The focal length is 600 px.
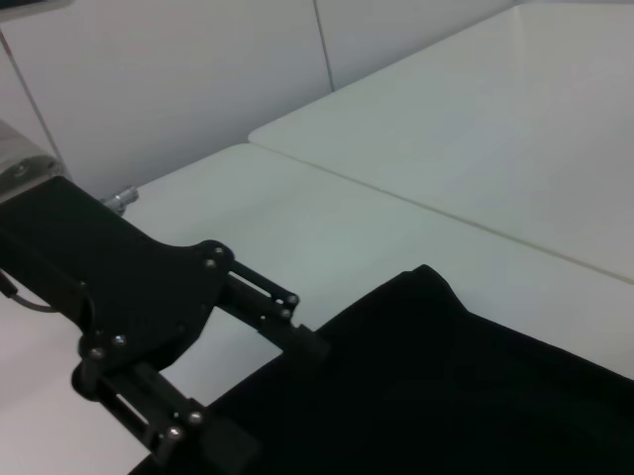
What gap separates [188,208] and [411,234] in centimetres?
27.1

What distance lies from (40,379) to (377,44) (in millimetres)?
688

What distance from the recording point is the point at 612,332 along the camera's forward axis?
0.368m

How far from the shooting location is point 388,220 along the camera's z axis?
0.542 metres

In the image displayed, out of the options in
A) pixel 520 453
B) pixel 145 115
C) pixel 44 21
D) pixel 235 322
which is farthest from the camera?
pixel 145 115

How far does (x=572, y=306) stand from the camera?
0.395 metres

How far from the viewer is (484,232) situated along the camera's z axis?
49.0 centimetres

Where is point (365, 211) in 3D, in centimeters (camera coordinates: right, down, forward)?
(4.0, -2.7, 56.4)

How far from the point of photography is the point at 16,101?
707mm

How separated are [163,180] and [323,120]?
0.222 meters

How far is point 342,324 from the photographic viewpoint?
42.7cm

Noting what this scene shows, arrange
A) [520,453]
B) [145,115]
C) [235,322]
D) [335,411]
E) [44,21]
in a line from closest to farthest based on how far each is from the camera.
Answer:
[520,453] < [335,411] < [235,322] < [44,21] < [145,115]

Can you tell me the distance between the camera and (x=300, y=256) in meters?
0.521

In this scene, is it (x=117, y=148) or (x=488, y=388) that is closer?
(x=488, y=388)

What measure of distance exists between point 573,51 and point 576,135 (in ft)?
0.834

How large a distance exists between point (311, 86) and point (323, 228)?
1.319ft

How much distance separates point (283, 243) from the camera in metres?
0.548

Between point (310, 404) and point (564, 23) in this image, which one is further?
point (564, 23)

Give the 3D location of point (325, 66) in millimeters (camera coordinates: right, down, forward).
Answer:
(4, -257, 893)

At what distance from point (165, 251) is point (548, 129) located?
0.484m

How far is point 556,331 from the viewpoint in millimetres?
379

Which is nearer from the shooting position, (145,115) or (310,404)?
(310,404)

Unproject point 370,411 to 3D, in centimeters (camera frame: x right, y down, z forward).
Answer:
(2.8, 10.1, 35.3)
